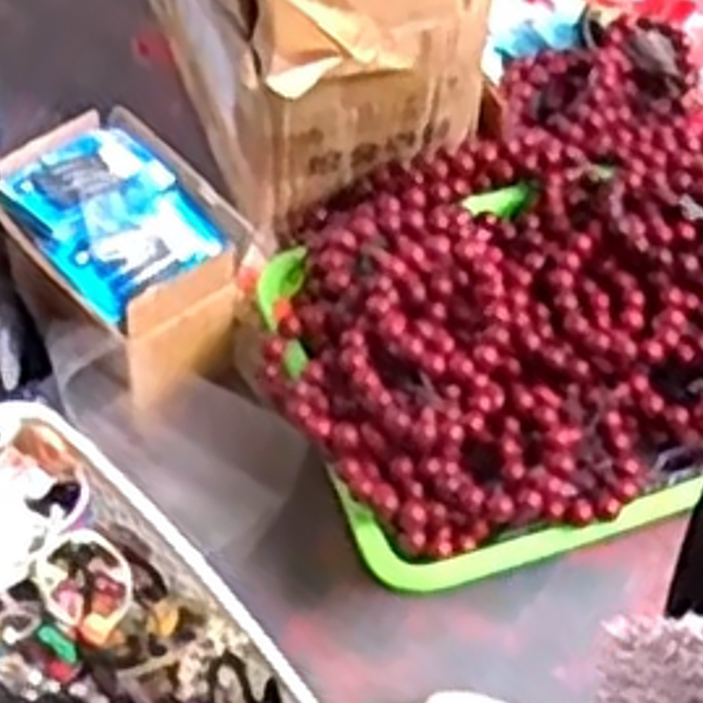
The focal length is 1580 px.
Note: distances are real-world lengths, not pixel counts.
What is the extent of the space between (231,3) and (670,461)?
0.354 m

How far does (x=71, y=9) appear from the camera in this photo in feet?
3.968

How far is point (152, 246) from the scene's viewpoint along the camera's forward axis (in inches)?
35.58

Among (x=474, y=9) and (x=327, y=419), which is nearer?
(x=327, y=419)

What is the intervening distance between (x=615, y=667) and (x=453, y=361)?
60.3cm

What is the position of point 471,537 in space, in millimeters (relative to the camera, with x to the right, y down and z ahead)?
(63, 98, 840)

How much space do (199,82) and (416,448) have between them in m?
0.359

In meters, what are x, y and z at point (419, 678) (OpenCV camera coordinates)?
(0.037, 0.178, 0.872)

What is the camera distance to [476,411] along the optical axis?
855mm

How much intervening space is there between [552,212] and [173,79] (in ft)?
1.109

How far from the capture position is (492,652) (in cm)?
87.9

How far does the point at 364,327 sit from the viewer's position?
0.877m

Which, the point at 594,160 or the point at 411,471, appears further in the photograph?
the point at 594,160

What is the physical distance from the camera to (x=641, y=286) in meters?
0.904

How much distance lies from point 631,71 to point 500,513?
385mm

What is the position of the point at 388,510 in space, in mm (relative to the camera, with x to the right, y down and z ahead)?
(19, 85, 845)

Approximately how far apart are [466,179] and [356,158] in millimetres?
75

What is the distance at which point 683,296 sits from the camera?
2.968 ft

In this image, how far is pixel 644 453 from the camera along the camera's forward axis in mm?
872

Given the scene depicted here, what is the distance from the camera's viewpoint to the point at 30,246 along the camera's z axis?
2.934 feet

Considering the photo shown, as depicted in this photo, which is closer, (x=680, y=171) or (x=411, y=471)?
(x=411, y=471)
